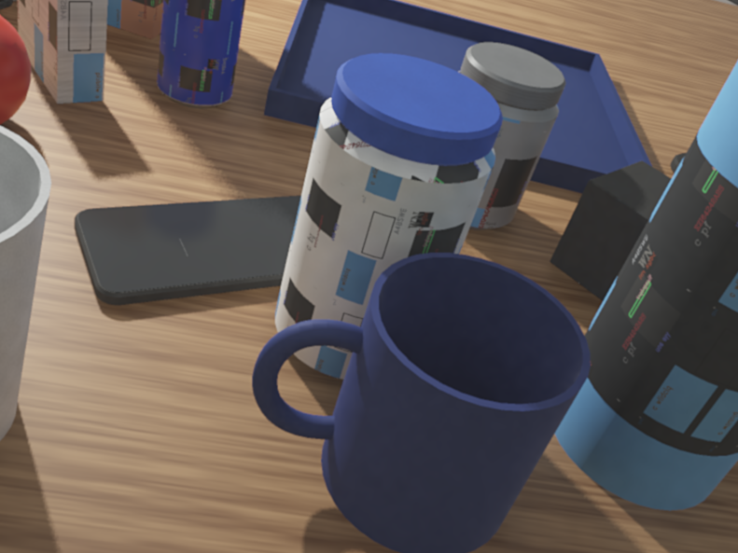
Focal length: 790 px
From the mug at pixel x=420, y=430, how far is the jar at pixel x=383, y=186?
3.8 inches
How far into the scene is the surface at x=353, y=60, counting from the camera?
13.0 inches
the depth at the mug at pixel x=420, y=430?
10.8 inches
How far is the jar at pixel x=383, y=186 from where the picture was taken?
12.1 inches
